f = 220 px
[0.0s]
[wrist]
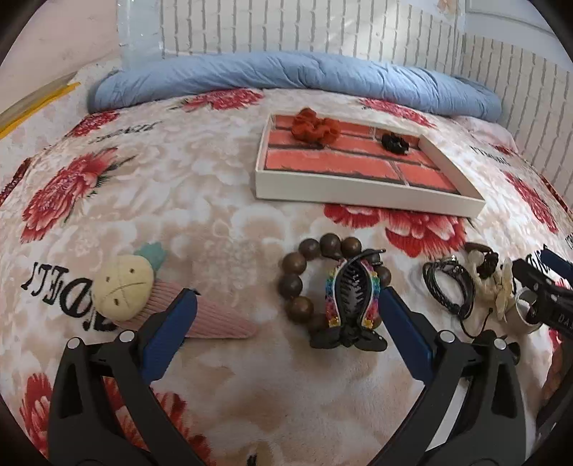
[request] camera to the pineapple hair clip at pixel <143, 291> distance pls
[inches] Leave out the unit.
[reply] 4.8
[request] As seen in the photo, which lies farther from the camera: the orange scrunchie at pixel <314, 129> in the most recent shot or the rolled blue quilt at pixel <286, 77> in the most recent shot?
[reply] rolled blue quilt
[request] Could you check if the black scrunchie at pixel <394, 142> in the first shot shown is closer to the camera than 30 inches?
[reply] Yes.
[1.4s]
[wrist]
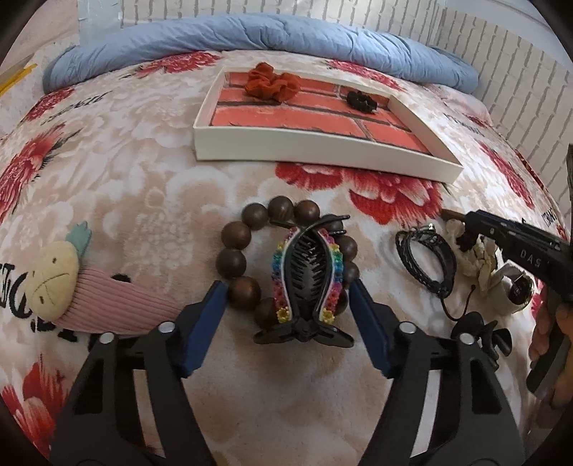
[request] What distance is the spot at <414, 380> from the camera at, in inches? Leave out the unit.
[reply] 1.8
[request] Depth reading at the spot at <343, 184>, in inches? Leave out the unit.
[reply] 7.9
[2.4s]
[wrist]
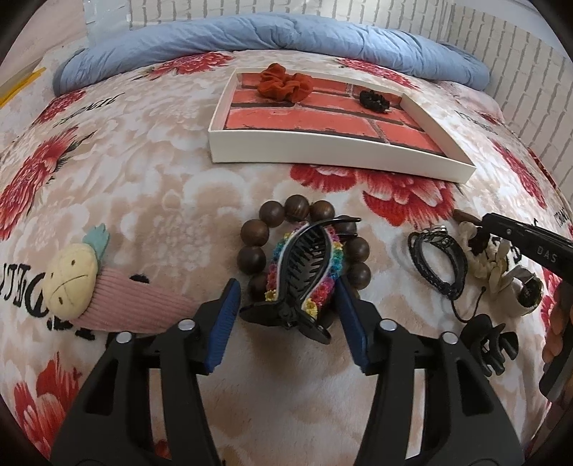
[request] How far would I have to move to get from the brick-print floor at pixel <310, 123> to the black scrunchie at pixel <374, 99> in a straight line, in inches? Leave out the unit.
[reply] 7.4
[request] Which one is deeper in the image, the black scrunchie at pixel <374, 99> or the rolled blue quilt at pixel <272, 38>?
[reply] rolled blue quilt
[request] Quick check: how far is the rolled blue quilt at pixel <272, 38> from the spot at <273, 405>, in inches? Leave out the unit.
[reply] 33.8
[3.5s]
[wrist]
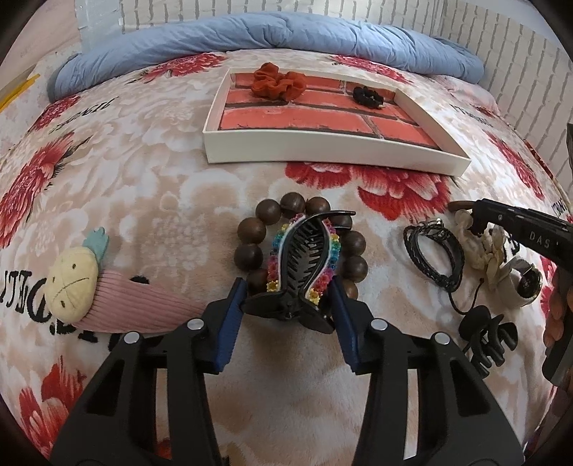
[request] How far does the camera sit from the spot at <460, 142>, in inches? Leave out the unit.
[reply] 11.9
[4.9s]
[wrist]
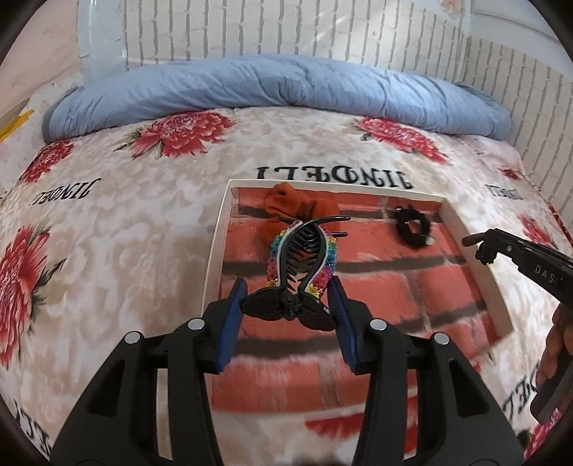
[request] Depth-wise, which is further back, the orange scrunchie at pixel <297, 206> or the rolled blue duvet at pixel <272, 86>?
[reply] rolled blue duvet
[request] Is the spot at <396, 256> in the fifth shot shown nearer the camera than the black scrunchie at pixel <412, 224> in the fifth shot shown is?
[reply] Yes.
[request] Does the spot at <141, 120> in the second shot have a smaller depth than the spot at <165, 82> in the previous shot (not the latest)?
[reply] Yes.
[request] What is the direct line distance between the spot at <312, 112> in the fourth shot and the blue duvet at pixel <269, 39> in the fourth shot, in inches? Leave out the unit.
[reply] 21.9
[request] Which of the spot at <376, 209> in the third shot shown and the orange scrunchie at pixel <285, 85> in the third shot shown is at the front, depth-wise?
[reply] spot at <376, 209> in the third shot shown
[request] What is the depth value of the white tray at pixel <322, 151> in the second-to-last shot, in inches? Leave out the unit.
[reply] 7.9
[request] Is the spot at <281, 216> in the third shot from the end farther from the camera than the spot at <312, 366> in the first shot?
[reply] Yes.
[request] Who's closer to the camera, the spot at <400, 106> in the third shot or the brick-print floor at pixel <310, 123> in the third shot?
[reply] brick-print floor at pixel <310, 123> in the third shot
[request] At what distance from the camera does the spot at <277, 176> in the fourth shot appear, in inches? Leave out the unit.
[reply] 7.7
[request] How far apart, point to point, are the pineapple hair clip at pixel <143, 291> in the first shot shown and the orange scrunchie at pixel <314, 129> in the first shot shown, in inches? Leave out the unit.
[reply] 12.7
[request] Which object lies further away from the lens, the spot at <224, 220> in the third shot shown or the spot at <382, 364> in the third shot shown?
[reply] spot at <224, 220> in the third shot shown
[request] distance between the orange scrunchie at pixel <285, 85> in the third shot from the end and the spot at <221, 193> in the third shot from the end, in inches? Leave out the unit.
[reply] 8.3
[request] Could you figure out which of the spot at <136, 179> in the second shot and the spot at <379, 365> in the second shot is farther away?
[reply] spot at <136, 179> in the second shot
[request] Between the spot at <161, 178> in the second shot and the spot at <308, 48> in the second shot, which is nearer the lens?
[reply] spot at <161, 178> in the second shot
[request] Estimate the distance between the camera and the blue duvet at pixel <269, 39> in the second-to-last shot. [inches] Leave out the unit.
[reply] 21.4
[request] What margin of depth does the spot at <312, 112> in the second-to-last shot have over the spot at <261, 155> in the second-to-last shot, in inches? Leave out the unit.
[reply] 2.9
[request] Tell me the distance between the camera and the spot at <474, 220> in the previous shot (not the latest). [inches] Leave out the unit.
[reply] 6.4
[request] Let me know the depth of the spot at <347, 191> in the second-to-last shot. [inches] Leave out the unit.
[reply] 7.7
